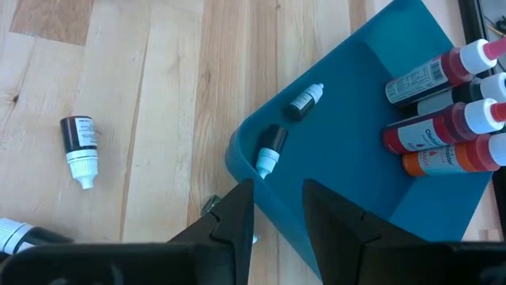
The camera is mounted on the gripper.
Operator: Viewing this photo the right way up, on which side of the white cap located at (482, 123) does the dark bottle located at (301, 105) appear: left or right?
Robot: left
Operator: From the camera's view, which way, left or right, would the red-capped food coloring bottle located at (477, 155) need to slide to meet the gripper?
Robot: left
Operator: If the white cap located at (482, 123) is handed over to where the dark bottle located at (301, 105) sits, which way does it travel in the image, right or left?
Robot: left
